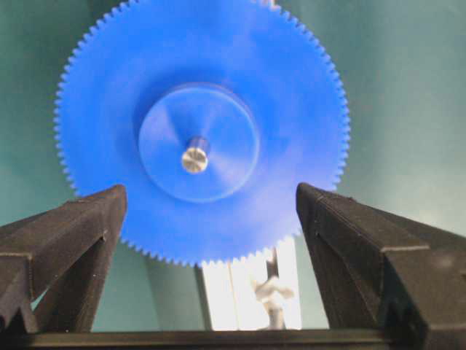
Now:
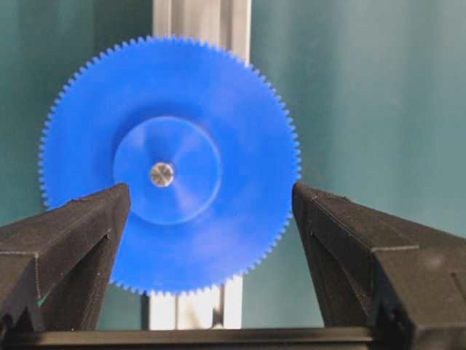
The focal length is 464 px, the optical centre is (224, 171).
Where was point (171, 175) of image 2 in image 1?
[205, 159]
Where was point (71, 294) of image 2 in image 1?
on the gripper
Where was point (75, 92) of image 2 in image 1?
[82, 64]
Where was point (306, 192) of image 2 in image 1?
on the gripper
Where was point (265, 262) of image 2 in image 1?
hidden
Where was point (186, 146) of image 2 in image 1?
[218, 119]
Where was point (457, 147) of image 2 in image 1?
out of view
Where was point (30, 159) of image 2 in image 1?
[47, 126]
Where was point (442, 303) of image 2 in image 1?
on the gripper
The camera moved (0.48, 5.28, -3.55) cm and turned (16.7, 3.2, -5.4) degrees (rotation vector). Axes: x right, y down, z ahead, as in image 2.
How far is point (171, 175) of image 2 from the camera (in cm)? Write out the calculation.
Same point in image 1: (205, 159)
Lens distortion: small
Without the rotation = (205, 159) rotated by (-16.7, -3.2, 5.4) degrees = (172, 294)
Disparity in y = 294 - 175 = 119 px
Pixels from centre = 294 - 171 = 123 px
Depth = (focal length * move down - pixels from centre * move ahead) / disparity = (464 * 5.28 - 123 * (-3.55)) / 119 = (2449.92 - (-436.65)) / 119 = 2886.57 / 119 = 24.3 cm
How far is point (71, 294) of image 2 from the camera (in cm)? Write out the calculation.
Same point in image 1: it moves with the camera, so can't triangulate
Estimated depth: about 12.9 cm
